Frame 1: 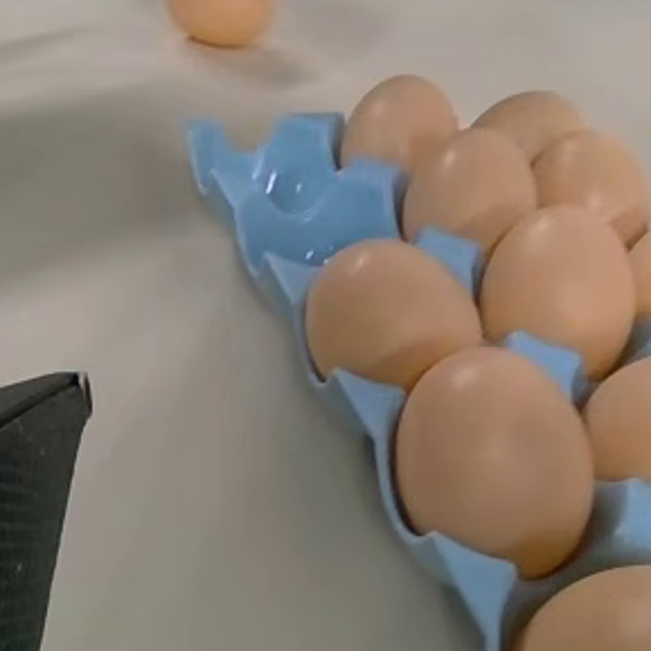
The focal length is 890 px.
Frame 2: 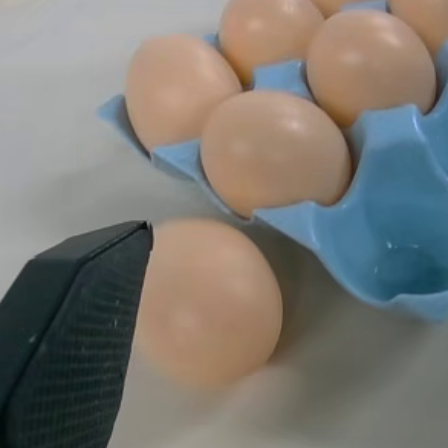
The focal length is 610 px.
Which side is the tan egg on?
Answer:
Right.
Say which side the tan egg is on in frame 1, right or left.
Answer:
Right.
